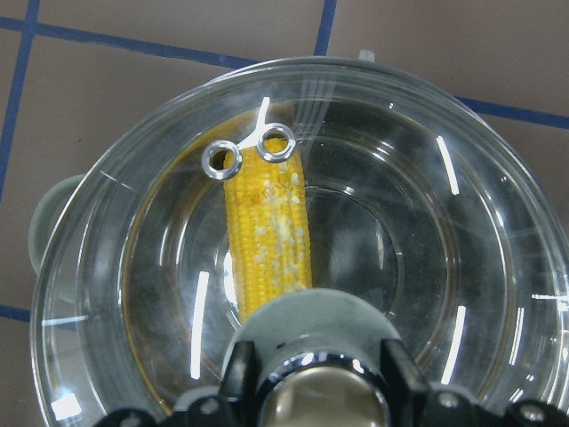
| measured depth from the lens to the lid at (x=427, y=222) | 26.2 cm |
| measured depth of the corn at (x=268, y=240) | 24.2 cm |
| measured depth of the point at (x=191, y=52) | 33.9 cm |
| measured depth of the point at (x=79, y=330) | 19.8 cm |
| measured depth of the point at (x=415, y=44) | 33.5 cm |
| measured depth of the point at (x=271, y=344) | 14.7 cm |
